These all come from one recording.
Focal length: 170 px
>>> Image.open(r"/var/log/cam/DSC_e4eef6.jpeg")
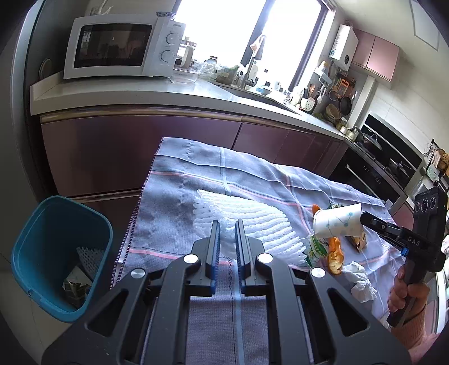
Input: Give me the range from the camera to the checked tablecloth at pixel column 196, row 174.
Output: Around 30.0 centimetres
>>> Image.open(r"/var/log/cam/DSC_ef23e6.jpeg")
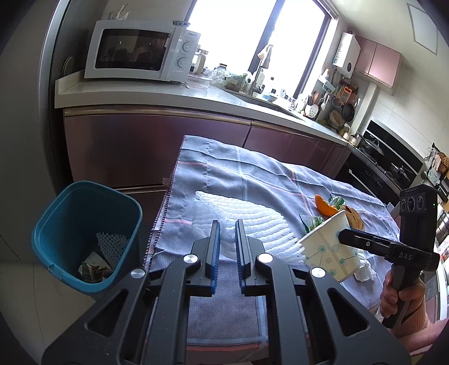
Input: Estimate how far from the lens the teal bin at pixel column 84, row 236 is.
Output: Around 29.4 centimetres
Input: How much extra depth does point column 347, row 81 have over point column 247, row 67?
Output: Around 34.8 centimetres
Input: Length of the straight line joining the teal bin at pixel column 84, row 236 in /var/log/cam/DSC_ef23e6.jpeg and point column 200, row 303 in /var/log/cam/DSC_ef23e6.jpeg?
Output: Around 34.7 centimetres
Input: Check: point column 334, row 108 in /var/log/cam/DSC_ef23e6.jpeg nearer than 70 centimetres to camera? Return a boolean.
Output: False
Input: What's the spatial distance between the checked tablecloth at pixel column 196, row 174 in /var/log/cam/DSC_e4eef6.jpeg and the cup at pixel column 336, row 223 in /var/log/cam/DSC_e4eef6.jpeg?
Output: Around 24.7 centimetres
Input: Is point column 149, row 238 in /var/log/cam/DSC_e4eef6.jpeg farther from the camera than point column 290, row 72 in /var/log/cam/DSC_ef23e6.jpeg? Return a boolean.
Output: False
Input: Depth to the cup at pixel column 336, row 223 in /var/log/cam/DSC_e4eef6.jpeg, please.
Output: Around 21.9 centimetres
